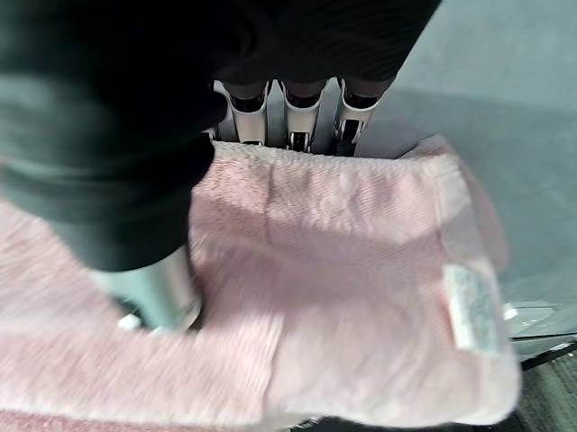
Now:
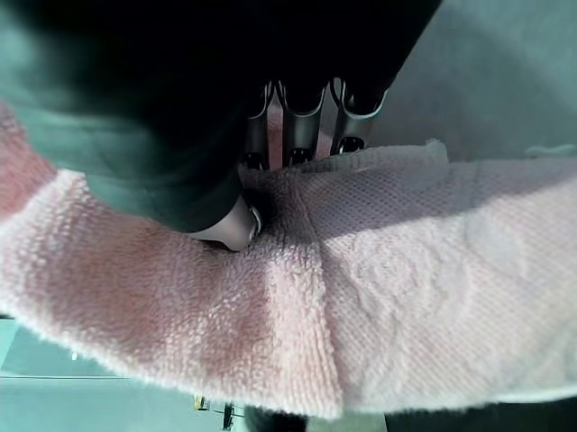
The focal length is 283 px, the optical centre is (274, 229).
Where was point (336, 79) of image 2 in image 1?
on the gripper
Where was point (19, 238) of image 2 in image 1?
out of view
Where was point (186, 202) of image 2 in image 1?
on the gripper
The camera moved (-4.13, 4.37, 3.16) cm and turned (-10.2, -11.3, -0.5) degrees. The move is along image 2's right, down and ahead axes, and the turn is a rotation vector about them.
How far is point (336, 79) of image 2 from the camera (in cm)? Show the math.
Same point in image 1: it moves with the camera, so can't triangulate
Depth by eye ≈ 10.1 cm
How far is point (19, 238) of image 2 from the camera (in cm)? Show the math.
Same point in image 1: out of view, so can't triangulate
Depth by eye ≈ 8.7 cm
